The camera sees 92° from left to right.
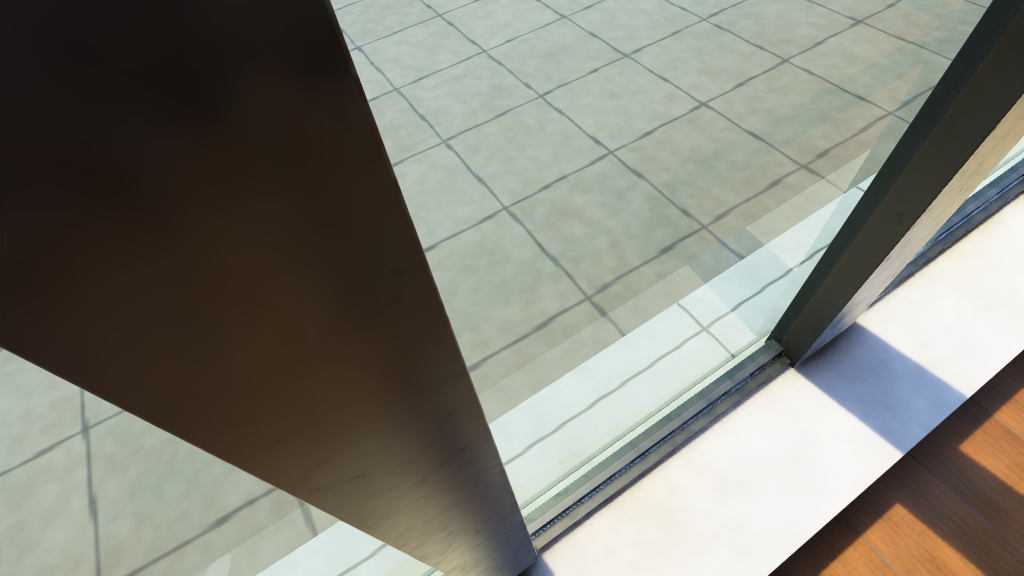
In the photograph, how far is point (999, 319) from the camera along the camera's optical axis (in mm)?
1004

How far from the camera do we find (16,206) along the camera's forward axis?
96 millimetres

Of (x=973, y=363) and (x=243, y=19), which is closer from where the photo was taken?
(x=243, y=19)

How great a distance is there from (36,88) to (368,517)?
0.28 m

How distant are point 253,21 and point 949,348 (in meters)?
1.29

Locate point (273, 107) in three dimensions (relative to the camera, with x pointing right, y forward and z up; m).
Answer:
(-0.053, 0.109, 0.040)

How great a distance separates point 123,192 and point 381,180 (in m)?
0.06

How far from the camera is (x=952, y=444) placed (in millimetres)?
1006

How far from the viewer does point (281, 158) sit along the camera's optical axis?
0.387ft

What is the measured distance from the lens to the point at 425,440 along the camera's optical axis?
269mm

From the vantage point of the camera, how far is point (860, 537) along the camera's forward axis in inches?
36.50

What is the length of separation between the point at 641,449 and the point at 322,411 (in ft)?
2.61

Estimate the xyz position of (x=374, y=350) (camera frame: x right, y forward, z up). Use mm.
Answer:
(-53, 189, -24)

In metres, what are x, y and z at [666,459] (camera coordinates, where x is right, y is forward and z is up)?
(0.284, 0.906, -0.315)

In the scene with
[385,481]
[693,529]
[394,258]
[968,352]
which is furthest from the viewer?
[968,352]

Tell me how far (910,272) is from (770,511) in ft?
2.08

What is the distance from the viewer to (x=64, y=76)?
8.7 cm

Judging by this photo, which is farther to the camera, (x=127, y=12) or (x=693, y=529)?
(x=693, y=529)

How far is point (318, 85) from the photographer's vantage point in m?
0.11

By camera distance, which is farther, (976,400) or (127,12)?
(976,400)

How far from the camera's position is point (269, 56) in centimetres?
10.2

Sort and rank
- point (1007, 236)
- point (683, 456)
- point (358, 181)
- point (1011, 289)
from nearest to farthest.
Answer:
point (358, 181)
point (683, 456)
point (1011, 289)
point (1007, 236)

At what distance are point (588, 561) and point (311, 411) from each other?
30.67 inches
